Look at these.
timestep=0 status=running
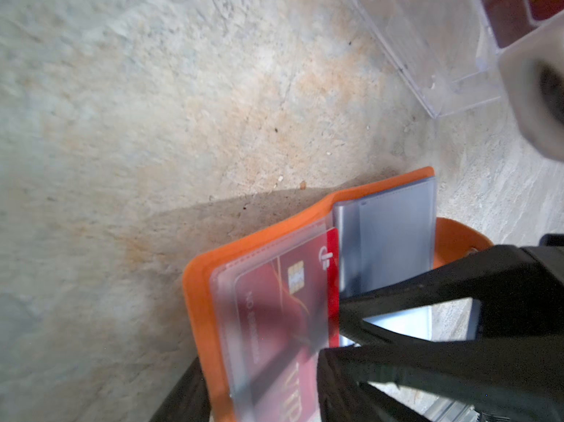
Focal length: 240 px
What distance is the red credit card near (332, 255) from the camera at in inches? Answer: 4.3 inches.
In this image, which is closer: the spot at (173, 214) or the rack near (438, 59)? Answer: The spot at (173, 214).
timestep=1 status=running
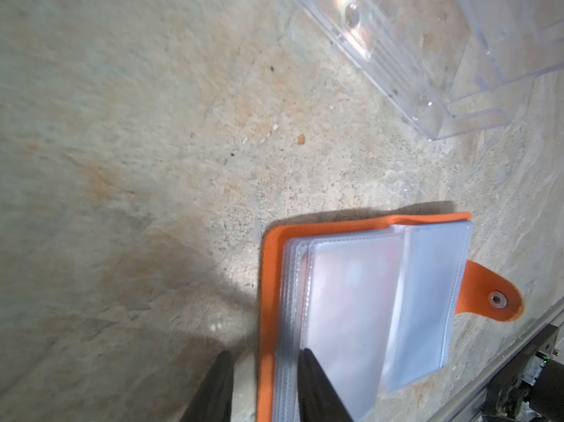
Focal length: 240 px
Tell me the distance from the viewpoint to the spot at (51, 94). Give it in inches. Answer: 2.2 inches.
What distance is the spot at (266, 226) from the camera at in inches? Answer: 3.7 inches.
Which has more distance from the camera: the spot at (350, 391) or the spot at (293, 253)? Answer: The spot at (350, 391).
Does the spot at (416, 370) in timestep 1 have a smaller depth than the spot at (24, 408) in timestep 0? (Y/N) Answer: N.
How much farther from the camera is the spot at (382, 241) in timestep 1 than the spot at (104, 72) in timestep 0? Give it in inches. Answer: 2.3 inches.
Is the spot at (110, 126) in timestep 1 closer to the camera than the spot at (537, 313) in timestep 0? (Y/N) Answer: Y.
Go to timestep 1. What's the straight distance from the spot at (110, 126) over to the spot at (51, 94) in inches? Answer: 0.5 inches.
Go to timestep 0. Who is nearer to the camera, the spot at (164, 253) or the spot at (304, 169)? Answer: The spot at (164, 253).
